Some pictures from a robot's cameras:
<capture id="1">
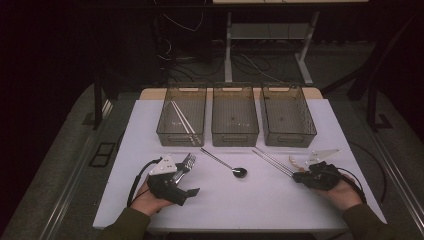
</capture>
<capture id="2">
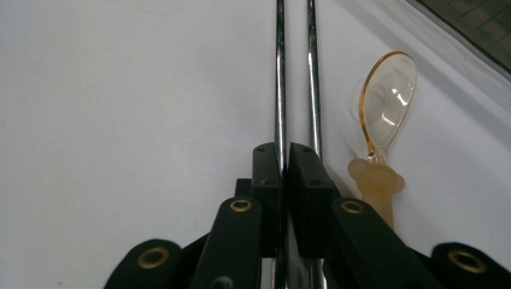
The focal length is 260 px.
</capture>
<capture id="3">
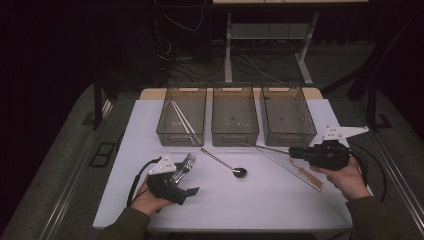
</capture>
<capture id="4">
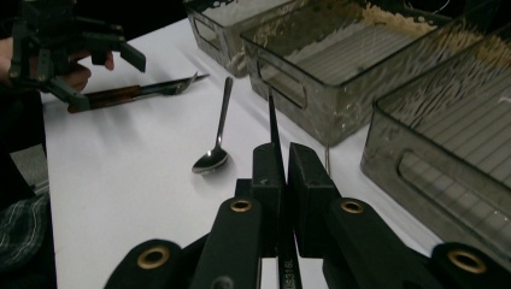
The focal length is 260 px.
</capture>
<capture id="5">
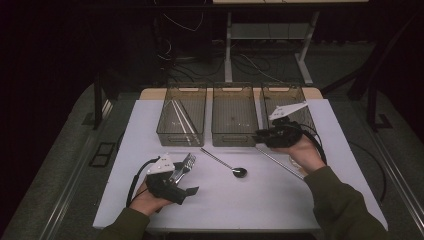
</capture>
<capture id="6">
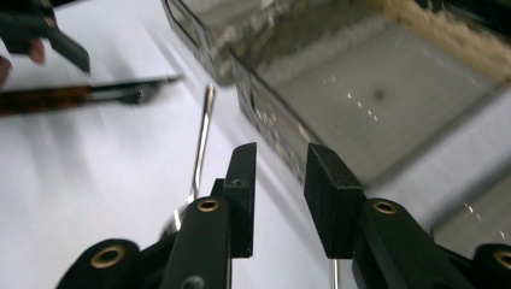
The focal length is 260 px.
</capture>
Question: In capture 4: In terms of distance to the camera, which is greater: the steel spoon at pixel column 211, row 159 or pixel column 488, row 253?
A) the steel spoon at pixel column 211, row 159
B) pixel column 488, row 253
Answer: A

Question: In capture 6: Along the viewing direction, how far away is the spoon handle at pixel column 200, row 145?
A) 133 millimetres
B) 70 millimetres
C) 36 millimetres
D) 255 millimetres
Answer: D

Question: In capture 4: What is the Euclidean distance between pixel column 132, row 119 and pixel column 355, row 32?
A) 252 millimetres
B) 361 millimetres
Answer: B

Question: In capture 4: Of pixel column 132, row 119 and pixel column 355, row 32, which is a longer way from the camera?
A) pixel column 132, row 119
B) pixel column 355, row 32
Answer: B

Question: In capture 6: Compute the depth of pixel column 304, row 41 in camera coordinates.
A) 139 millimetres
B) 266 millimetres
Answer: B

